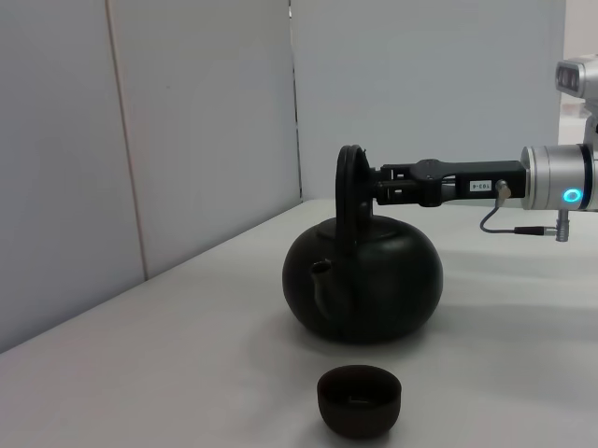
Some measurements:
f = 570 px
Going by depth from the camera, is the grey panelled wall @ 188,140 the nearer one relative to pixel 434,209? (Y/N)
Y
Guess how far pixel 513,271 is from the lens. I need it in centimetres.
approximately 58 cm
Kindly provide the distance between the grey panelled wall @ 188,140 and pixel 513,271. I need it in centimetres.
approximately 39 cm
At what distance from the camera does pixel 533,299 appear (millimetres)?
approximately 508 mm
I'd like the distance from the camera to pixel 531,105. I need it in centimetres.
approximately 78 cm
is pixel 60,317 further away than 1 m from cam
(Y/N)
N
